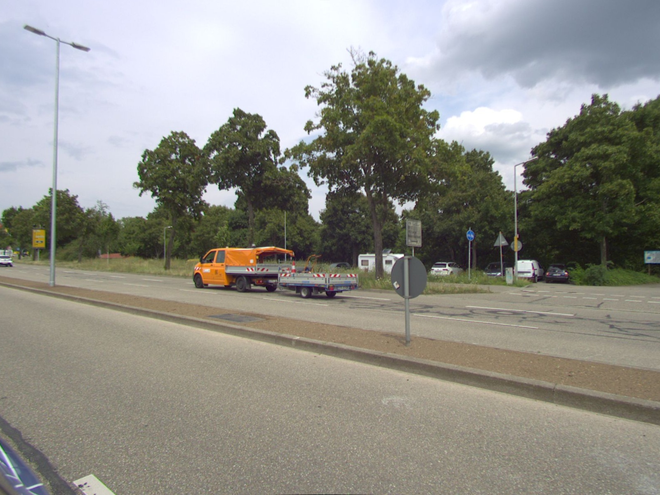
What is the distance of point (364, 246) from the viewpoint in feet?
157

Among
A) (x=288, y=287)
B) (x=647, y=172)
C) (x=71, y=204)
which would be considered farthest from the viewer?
(x=71, y=204)

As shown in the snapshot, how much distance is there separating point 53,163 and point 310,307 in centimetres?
1273

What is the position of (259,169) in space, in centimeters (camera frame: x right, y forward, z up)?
(-499, 2895, 532)

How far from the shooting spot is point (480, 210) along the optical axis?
120 feet

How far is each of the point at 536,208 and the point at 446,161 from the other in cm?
1728

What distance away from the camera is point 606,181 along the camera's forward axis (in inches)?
1176

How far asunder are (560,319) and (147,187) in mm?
35528

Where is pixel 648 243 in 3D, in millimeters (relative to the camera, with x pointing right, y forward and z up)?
(26465, 34378, 362)

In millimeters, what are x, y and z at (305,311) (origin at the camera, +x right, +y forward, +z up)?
(-670, 11206, -1686)

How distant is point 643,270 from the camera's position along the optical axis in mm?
34529

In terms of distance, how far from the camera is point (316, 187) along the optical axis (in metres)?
22.1

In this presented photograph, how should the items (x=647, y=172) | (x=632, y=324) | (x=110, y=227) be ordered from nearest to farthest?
1. (x=632, y=324)
2. (x=647, y=172)
3. (x=110, y=227)

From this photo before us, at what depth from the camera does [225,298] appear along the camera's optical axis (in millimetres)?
15133

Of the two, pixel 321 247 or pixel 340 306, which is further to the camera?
pixel 321 247

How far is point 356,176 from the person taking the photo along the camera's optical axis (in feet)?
74.8

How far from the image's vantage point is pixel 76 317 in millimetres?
9850

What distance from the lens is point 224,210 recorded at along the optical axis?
67338mm

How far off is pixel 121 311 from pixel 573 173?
3097cm

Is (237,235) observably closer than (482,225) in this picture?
No

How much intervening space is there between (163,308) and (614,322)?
11074 mm

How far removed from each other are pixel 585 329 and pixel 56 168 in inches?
757

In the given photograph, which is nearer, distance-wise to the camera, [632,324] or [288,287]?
[632,324]
